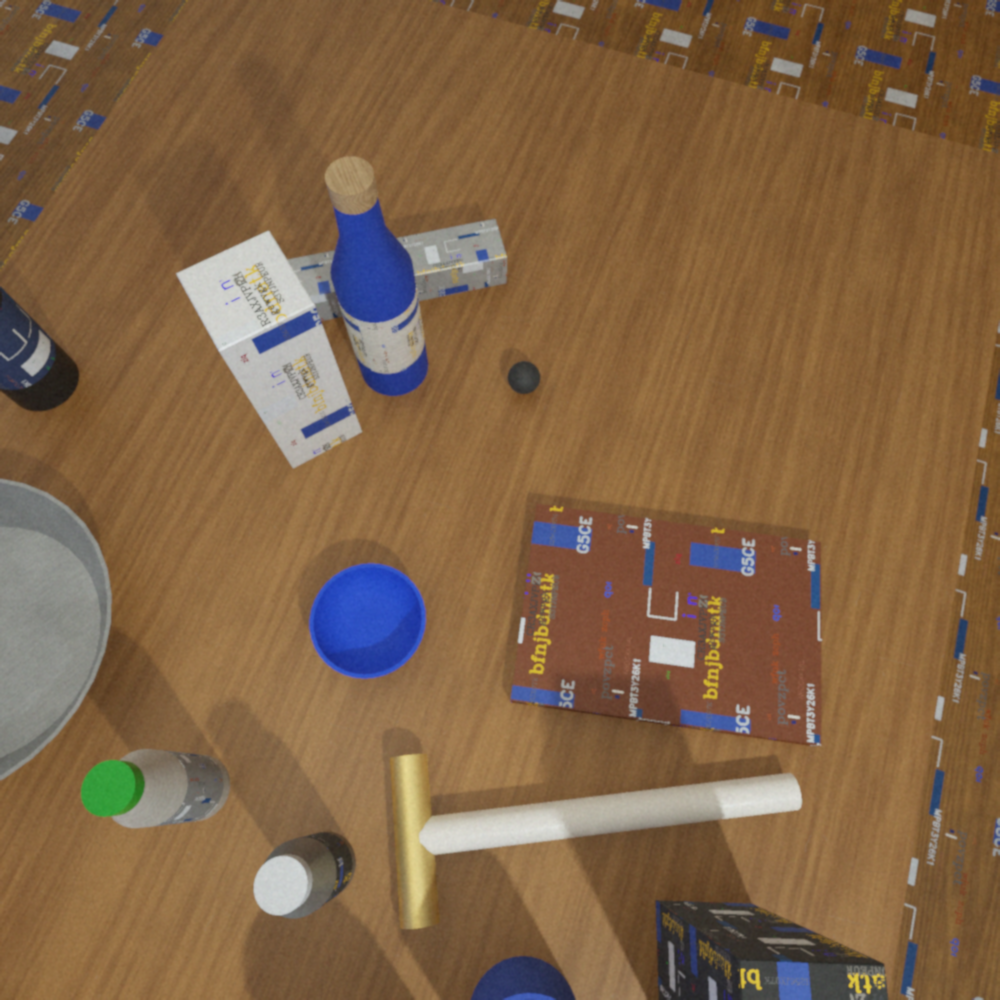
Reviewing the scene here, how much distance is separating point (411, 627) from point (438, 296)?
307mm

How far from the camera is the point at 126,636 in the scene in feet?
2.01

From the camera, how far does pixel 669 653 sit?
0.59m

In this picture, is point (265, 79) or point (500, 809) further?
point (265, 79)

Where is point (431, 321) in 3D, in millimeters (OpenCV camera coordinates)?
(-62, -162, 713)

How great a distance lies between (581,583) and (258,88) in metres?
0.61

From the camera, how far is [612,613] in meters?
0.60

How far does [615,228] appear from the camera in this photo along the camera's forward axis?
0.75 m

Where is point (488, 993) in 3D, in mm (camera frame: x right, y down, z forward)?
(-7, 298, 474)

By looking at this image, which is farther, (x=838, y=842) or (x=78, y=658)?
(x=78, y=658)

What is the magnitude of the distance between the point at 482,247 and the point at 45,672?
495mm

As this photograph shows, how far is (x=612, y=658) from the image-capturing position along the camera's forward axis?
0.59 metres

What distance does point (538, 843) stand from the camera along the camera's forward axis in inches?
22.20

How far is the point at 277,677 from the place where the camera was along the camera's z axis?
603 millimetres

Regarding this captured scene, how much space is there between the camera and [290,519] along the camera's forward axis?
64.7cm

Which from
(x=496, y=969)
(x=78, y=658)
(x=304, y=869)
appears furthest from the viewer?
(x=78, y=658)

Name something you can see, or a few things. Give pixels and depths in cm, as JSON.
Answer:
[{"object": "bottle", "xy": [304, 874], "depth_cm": 44.4}]

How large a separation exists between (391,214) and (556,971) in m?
0.65
